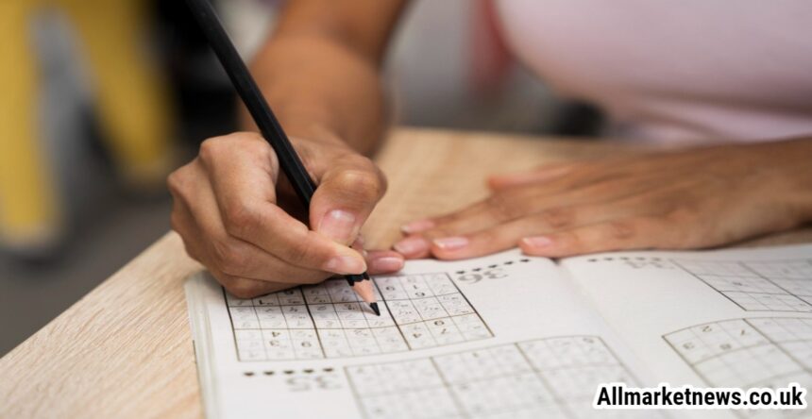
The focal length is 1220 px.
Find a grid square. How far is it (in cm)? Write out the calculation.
Pixel: (351, 321)
Edge pixels: (232, 326), (476, 311)
Span in the image = √((476 − 232)² + (326 − 311)²) = 244 px
True span ≈ 8.5 cm
Distance = focal length × true span ÷ span in the image = 1220 × 8.5 ÷ 244 = 42.5 cm
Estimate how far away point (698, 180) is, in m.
0.52
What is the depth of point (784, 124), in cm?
59.9
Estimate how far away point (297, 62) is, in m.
0.60
